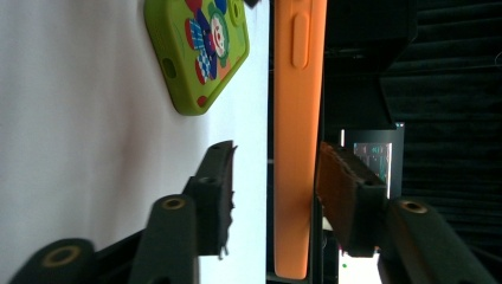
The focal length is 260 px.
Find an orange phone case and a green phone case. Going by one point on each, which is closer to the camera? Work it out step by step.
Orange phone case: pixel (300, 14), depth ≈ 7.8 cm
Green phone case: pixel (198, 27), depth ≈ 17.0 cm
Depths: 7.8 < 17.0
Closer: orange phone case
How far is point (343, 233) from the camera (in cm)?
7.8
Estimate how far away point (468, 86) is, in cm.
174.6
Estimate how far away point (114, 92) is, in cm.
11.5
